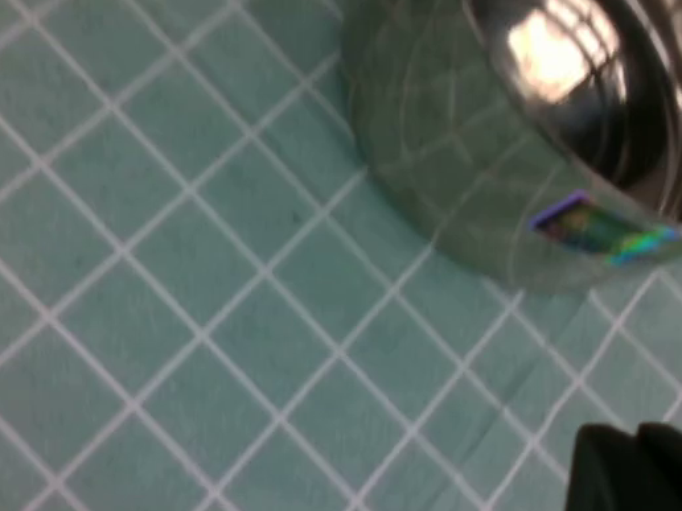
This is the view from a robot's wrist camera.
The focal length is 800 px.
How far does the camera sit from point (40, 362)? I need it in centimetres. Approx. 31.8 cm.
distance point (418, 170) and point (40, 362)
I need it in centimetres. Approx. 17.6 cm.
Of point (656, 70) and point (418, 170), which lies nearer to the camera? Point (418, 170).
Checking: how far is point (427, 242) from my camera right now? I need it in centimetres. Approx. 38.9 cm.
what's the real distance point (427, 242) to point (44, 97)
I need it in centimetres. Approx. 18.6 cm.
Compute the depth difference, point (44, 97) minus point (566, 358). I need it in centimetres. Approx. -5.7 cm.
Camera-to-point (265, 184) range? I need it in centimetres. Approx. 36.8 cm.
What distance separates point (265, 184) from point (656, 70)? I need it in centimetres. Approx. 23.7 cm.
